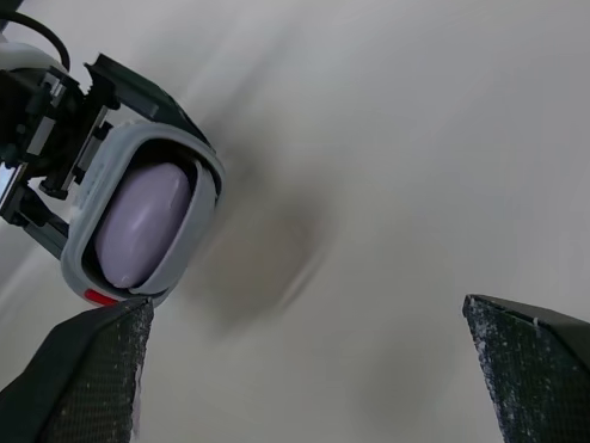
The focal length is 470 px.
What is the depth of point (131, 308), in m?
0.091
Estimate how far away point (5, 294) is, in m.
0.388
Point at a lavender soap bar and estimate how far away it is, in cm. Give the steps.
Position in the image: (142, 223)
Edge pixels: (111, 282), (171, 163)
Size in pixels = sqrt((171 - 111)**2 + (282 - 163)**2) = 133 px
Physical size ~ 4.9 cm
Depth = focal length * physical size / size in pixels = 470 * 4.9 / 133 = 17.3 cm
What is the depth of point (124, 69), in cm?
22.4
